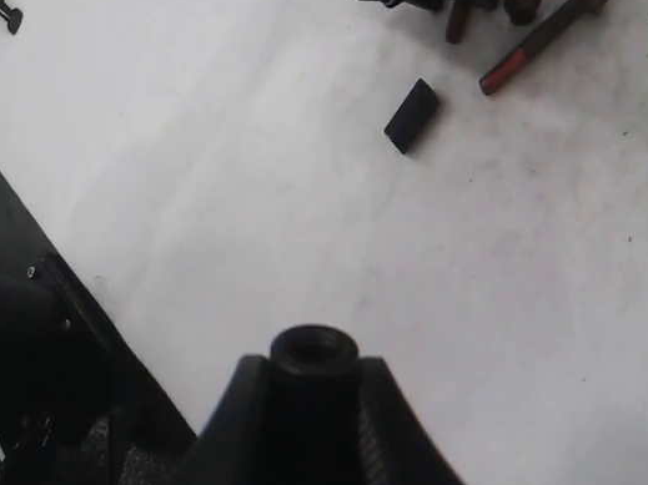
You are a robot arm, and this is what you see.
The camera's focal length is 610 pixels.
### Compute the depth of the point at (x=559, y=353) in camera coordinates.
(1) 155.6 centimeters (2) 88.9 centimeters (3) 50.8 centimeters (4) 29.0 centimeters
4

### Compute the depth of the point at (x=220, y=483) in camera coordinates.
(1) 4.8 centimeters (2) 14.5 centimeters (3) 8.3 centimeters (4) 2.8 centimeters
3

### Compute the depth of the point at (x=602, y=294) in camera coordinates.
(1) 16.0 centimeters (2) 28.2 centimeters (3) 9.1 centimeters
2

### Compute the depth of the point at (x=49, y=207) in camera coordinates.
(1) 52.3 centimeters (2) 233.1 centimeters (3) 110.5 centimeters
1

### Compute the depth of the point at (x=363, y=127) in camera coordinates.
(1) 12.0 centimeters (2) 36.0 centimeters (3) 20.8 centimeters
2

